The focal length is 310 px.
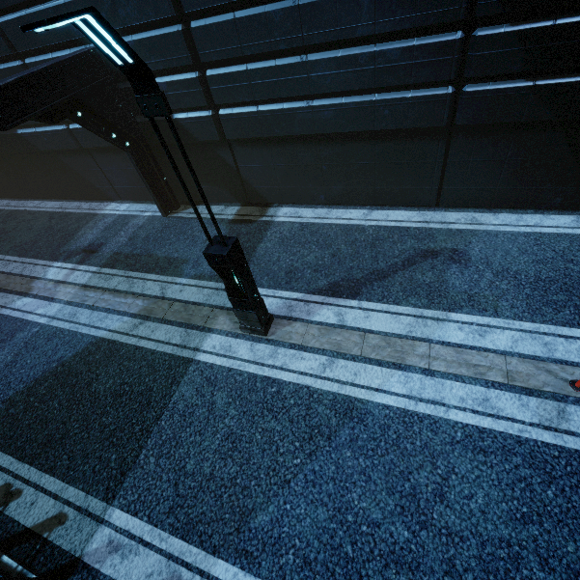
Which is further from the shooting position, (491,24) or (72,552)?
(491,24)

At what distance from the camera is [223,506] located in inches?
194

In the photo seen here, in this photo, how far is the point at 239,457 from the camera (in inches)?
211

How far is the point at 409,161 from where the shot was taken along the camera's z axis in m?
7.98

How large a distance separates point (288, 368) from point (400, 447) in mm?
2434

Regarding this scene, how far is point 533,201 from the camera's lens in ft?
25.5

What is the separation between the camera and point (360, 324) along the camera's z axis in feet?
22.0

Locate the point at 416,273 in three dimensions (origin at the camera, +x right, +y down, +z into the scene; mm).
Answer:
(2993, -394, 7298)

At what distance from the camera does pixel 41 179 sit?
13.5 meters

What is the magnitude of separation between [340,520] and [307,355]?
109 inches

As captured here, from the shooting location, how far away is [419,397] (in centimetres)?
545

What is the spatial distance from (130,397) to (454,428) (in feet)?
20.4

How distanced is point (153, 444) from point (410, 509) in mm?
4474

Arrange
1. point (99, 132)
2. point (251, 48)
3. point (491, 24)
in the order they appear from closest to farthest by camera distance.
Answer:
point (491, 24), point (251, 48), point (99, 132)

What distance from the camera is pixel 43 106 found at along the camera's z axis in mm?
7120

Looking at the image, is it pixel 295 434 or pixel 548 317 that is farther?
pixel 548 317

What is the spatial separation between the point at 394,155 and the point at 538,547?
7.89 metres

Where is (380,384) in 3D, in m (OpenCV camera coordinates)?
(1.68, 1.74, 5.73)

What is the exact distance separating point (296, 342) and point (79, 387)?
16.4 ft

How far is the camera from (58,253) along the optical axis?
11043mm

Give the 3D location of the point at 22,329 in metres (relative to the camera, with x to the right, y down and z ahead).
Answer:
(-7.47, 1.10, 8.66)

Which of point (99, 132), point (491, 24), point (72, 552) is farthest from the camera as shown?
point (99, 132)

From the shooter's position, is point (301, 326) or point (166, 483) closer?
point (166, 483)
